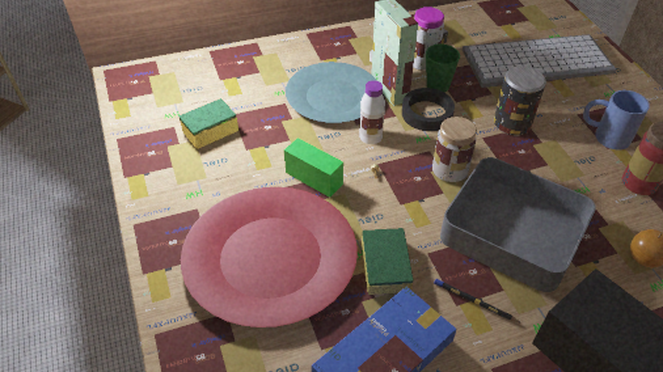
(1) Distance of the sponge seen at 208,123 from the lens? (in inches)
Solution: About 43 inches
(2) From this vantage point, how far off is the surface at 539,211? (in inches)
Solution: About 40 inches
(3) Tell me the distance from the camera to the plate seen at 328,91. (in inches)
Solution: About 48 inches
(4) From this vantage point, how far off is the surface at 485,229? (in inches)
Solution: About 39 inches
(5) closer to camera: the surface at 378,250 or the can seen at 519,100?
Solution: The surface at 378,250
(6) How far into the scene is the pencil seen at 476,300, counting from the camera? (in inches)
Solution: About 35 inches
